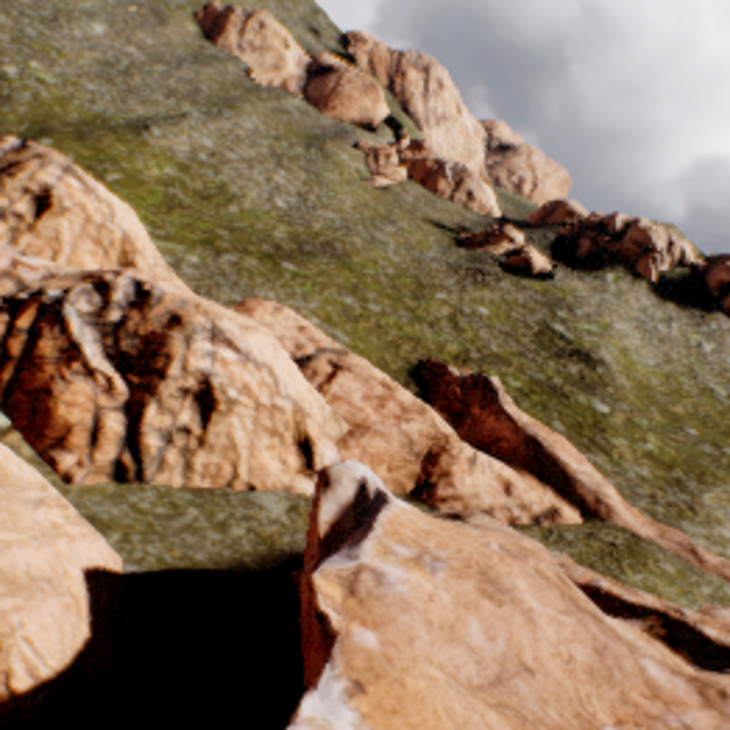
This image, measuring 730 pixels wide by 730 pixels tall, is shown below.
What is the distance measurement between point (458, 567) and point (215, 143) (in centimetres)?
6594

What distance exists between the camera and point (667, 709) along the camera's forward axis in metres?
19.7

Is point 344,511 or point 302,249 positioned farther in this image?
point 302,249

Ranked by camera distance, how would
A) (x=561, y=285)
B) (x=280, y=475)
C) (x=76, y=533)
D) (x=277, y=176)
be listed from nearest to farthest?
1. (x=76, y=533)
2. (x=280, y=475)
3. (x=561, y=285)
4. (x=277, y=176)

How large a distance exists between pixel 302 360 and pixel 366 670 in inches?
1191

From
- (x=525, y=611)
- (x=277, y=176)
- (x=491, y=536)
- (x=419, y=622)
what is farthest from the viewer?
(x=277, y=176)

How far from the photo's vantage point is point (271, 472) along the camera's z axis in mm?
36540

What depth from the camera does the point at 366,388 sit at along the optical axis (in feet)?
141

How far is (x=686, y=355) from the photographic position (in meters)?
69.7

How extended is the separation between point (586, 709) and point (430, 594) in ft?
14.3

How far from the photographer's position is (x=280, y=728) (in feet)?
76.7

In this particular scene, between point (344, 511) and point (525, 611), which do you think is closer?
point (525, 611)

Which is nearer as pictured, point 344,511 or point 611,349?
point 344,511

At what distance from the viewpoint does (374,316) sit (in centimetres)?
5953

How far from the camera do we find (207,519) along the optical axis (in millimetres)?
32738

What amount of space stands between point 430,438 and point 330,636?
24.1 metres

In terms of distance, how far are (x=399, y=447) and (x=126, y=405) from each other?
39.5ft

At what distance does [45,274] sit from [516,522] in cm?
2230

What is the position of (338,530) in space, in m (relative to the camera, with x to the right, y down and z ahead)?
(-0.62, 4.61, 24.40)

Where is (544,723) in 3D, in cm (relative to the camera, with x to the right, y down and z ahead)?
(384, 759, 1808)

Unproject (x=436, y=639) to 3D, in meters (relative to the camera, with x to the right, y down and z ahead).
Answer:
(1.64, 6.13, 19.39)

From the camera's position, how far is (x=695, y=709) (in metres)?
19.7

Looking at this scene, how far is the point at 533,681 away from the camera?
19367mm
